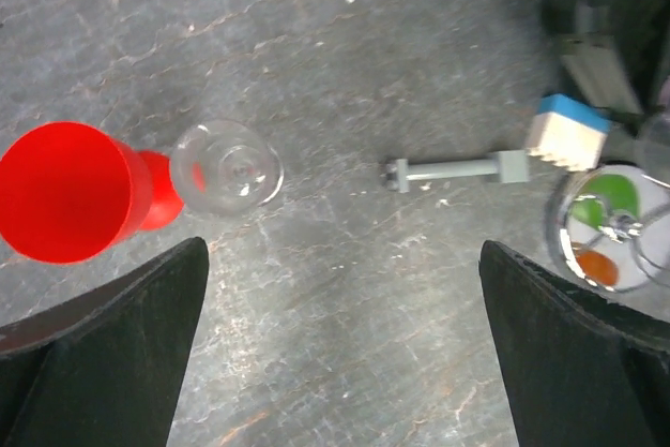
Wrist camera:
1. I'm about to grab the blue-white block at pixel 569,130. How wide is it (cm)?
7.3 centimetres wide.
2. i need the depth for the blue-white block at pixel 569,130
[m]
Estimated at 0.464 metres.
